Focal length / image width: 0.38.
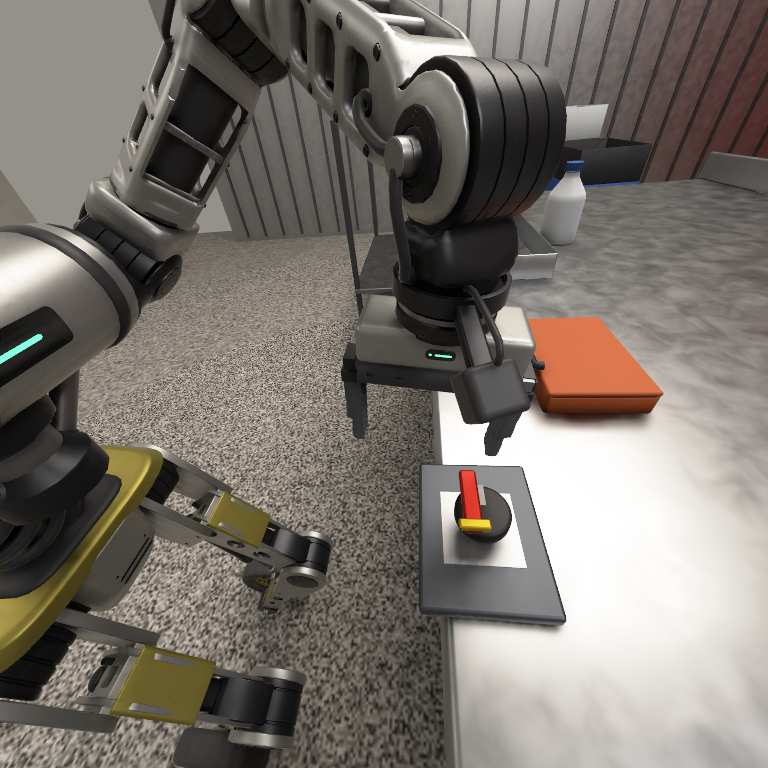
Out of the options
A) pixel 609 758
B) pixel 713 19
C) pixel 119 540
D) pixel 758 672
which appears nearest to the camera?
pixel 609 758

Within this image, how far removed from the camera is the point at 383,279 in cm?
194.9

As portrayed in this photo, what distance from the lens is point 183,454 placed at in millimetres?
1574

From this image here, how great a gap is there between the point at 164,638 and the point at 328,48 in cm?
144.5

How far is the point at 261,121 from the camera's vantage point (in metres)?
3.619

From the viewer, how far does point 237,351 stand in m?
2.269

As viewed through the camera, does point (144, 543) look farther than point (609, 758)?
Yes

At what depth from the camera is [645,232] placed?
960mm

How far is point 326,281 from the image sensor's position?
10.254ft

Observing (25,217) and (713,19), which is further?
(25,217)

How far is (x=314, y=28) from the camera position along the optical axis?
0.177m

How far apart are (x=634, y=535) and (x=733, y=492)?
13.1 centimetres

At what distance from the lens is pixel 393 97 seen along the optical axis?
14.1cm

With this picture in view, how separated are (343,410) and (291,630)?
3.155 feet

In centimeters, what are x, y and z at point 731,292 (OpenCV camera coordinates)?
(71.0, -18.7, 65.0)

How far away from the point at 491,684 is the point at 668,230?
1.260 m

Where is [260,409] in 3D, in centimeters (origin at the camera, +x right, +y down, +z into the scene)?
(-69.1, 14.3, 177.9)

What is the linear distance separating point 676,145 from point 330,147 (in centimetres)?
381.2

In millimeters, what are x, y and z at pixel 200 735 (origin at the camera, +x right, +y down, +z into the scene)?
(-398, 762, 689)

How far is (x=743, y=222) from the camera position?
3.132ft

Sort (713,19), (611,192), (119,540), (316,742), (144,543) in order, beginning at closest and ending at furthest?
1. (119,540)
2. (144,543)
3. (316,742)
4. (611,192)
5. (713,19)

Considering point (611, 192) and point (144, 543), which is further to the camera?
point (611, 192)

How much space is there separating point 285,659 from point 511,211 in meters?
1.239
